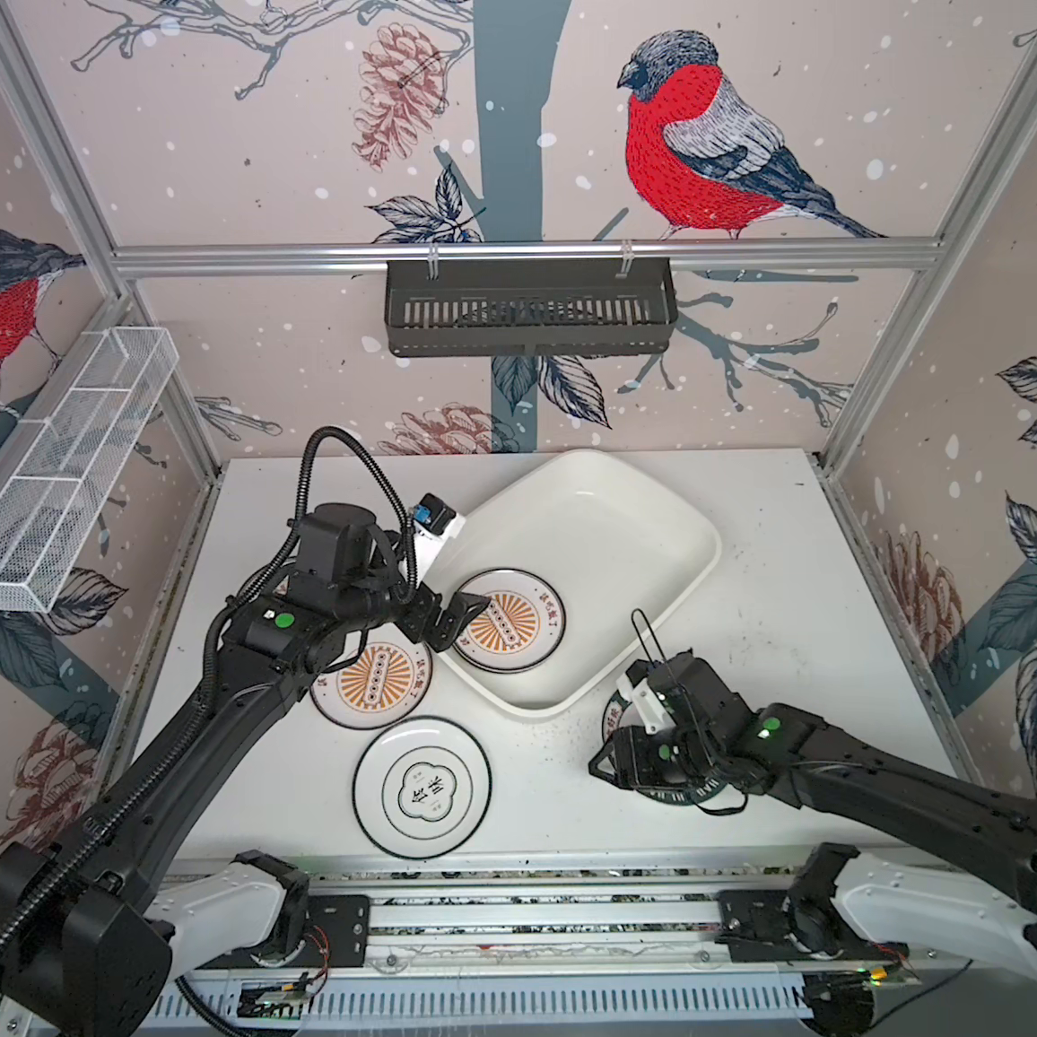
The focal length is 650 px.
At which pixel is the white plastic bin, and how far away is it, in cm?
(623, 551), 106.9 cm
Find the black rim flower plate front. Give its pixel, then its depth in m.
(422, 788), 0.850 m
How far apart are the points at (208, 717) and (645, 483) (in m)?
0.80
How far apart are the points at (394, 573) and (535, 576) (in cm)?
40.5
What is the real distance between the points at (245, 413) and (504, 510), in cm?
52.6
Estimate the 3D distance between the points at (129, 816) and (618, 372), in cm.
96.7
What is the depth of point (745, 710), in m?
0.66
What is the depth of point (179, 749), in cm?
45.6
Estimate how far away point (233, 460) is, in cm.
124.9
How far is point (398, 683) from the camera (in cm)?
94.9
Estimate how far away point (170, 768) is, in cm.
44.7
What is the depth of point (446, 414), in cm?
120.5
